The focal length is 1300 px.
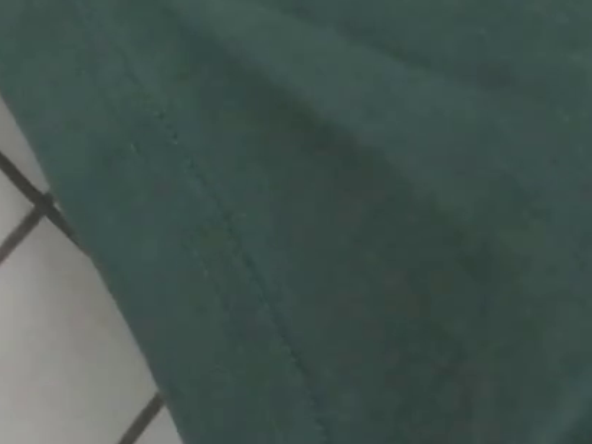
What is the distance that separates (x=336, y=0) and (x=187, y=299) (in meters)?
0.058

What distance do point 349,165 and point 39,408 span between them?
8.0 cm

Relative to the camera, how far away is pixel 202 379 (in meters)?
0.230

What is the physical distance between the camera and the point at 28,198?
24.7cm

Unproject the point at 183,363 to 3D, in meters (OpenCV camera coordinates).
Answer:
(-0.020, 0.025, 0.231)

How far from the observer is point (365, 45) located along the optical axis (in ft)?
0.699

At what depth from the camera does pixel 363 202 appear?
0.700 feet

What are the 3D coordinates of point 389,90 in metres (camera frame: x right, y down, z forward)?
(0.015, -0.021, 0.211)

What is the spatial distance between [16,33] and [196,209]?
4.6 cm

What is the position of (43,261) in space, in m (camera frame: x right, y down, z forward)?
(-0.046, 0.007, 0.247)

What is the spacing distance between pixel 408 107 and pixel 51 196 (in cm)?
7.3

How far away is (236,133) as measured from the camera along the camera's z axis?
22.4 cm

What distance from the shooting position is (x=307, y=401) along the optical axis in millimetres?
223

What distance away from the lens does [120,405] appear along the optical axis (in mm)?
243

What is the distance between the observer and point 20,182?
247 mm

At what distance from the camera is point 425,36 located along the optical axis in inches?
8.23
